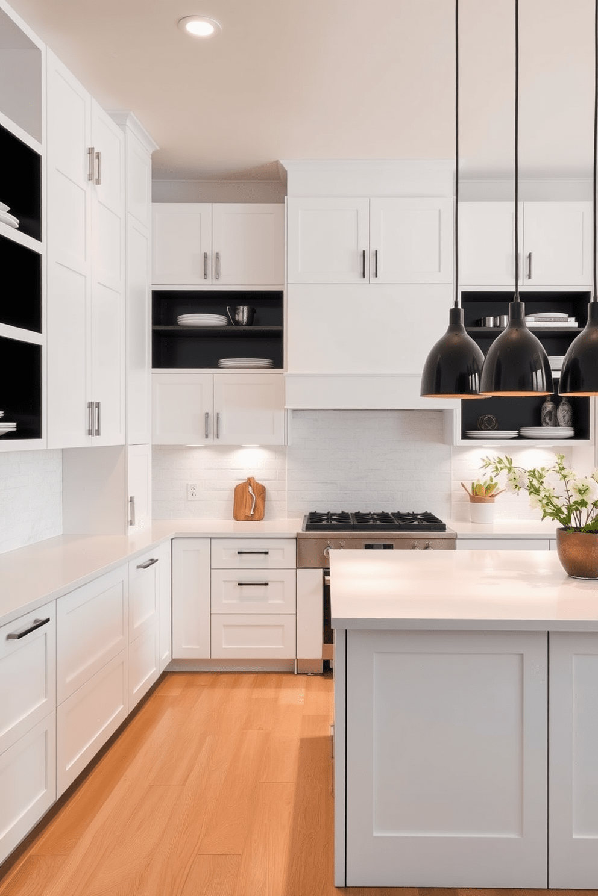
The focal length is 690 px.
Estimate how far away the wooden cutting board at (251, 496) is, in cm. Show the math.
Endpoints: (249, 477), (249, 521)
Actual size ≈ 28.0 cm
Size in pixels = 521 - 477 = 44 px
Depth = focal length * actual size / size in pixels = 690 * 28.0 / 44 = 439.1 cm
